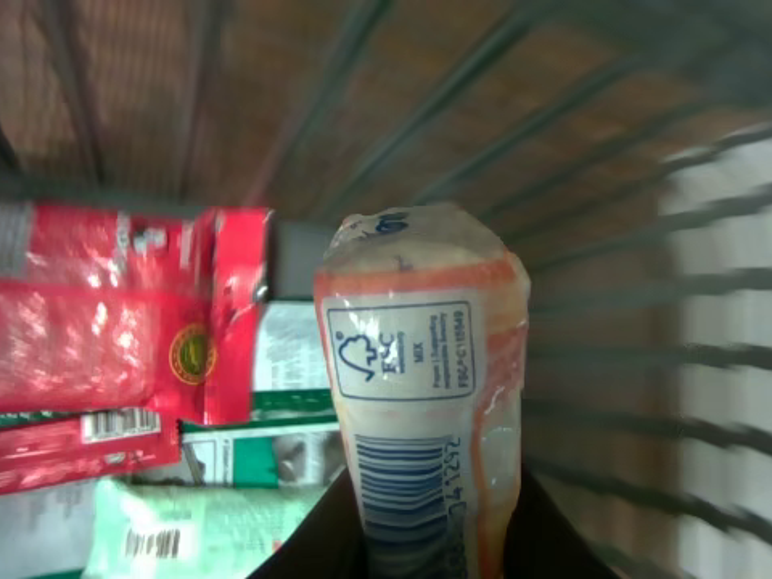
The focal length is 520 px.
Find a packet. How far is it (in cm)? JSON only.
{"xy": [399, 412], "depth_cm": 5.6}
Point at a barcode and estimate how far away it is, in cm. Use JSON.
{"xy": [110, 425], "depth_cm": 24.7}
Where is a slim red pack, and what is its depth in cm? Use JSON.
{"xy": [5, 460], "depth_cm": 22.9}
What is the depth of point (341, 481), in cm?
7.7
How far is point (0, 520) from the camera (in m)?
0.235
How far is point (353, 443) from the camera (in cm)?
6.0
